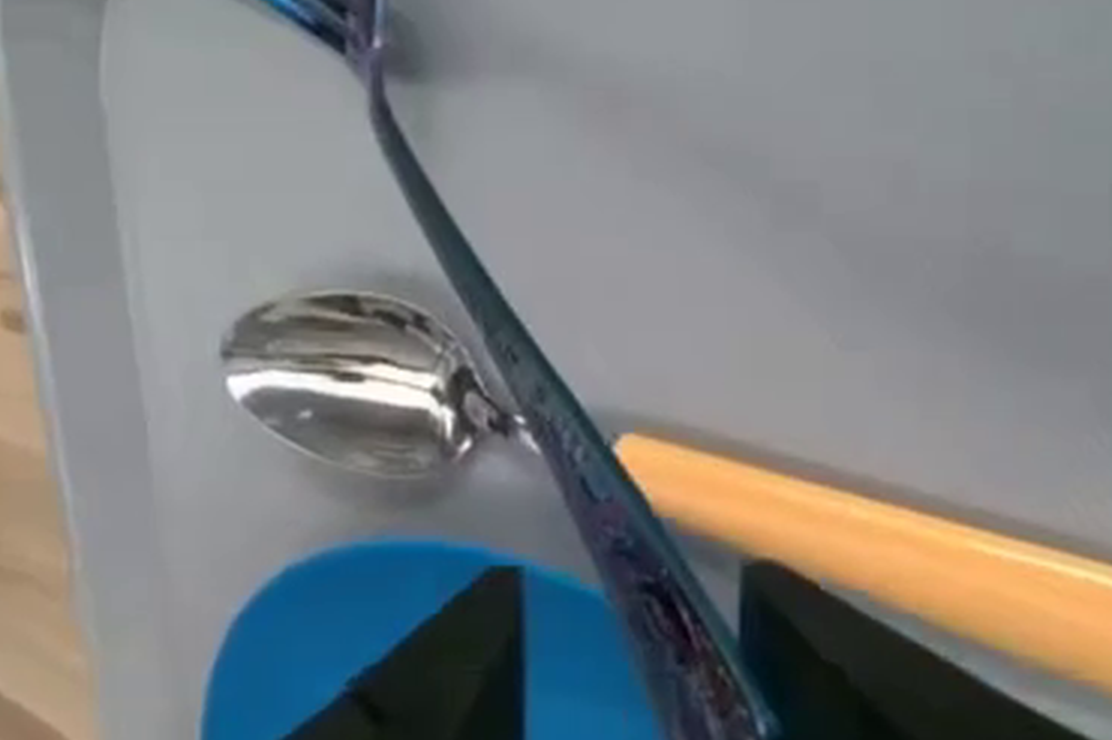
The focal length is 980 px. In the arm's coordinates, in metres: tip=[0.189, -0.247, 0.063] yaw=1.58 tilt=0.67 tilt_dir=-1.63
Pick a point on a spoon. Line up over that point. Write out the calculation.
Spoon: at (713, 509)
Where the gripper would land: (879, 439)
Error right in the picture ≈ -0.023 m
Error up in the picture ≈ -0.015 m
Picture right, in the arm's axes = (cos(yaw), sin(yaw)) = (cos(1.58), sin(1.58)) = (-0.009, 1.000)
Picture up, in the arm's axes = (-sin(yaw), cos(yaw)) = (-1.000, -0.009)
Move = error right × picture right + error up × picture up = -0.023 × (-0.009, 1.000) + (-0.015) × (-1.000, -0.009) = (0.015, -0.023) m
Goal = tip + move = (0.189, -0.247) + (0.015, -0.023) = (0.204, -0.270) m
Length of the move = √(0.015² + (-0.023)²) = 0.027 m
Lined up before moving (within 0.02 m)? 0.027 ≥ 0.02, so no
